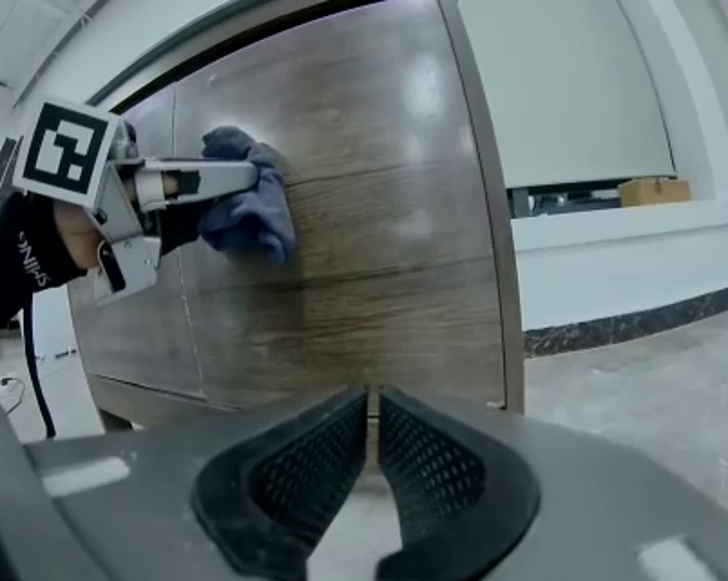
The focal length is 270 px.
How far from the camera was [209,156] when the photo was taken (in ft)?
0.791

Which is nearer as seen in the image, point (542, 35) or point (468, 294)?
point (468, 294)

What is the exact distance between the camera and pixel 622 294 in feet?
2.120

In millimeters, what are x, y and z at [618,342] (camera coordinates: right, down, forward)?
(798, 195, 666)

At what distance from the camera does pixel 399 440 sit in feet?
0.313

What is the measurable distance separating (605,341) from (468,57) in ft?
2.965

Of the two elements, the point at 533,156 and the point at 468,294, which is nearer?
the point at 468,294

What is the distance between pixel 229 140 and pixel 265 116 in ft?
0.178

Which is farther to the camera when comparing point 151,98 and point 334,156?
point 151,98

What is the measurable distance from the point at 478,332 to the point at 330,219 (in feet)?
0.580

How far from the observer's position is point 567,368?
642 mm

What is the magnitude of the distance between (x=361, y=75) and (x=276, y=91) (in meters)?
0.099

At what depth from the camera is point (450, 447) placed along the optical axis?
2.81 inches

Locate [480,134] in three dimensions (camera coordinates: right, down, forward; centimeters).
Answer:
(10.5, -13.9, 20.7)

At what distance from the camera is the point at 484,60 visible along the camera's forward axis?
2.397 feet

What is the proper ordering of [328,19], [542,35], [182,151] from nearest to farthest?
[328,19] → [182,151] → [542,35]

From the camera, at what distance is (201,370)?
0.332 meters

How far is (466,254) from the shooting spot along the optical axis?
0.232 meters

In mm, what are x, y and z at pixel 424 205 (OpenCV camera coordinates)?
(55, -77, 233)

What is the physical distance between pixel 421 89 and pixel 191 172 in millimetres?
220

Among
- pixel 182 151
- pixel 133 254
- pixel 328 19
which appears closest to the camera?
pixel 133 254

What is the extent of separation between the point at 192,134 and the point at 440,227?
0.327m

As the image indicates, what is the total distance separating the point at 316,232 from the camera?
263 mm
